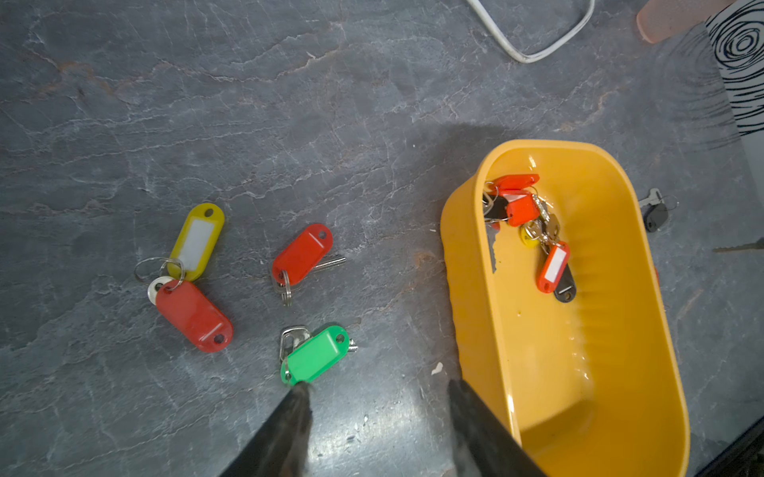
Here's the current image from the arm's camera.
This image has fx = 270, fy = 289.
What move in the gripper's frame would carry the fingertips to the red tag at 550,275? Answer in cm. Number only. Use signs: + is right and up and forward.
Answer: (+16.1, -5.3, +14.8)
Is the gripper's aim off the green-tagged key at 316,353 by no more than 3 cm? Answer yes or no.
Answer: no
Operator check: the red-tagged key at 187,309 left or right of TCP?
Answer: left
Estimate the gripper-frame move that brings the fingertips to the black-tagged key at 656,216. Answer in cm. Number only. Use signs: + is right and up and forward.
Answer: (+34.8, -3.7, +24.9)
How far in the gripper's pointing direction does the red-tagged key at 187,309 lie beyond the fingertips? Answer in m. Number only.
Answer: 0.062
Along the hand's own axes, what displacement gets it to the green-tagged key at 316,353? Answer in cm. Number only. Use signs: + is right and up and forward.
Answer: (-4.3, -5.8, +6.7)
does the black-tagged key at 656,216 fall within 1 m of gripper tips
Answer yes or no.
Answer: yes
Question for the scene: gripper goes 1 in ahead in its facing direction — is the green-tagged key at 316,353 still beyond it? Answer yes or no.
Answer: yes
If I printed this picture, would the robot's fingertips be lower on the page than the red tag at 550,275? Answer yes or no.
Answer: yes
